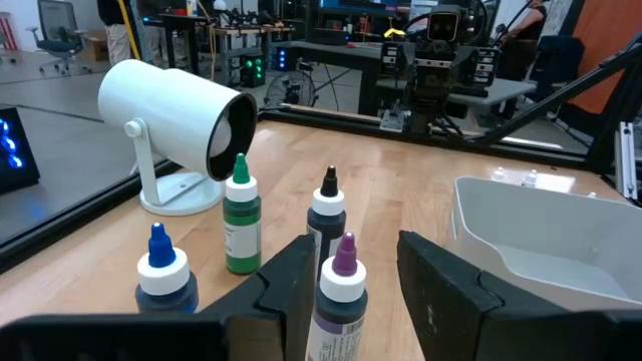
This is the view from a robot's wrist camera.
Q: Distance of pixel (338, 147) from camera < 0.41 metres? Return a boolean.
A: False
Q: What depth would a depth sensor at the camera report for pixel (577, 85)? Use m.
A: 0.63 metres
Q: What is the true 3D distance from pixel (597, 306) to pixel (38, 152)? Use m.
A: 2.90 metres
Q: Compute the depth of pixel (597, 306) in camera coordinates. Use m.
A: 0.24 metres
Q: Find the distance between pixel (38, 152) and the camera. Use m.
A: 2.18 metres
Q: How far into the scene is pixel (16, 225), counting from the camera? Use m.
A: 1.49 metres
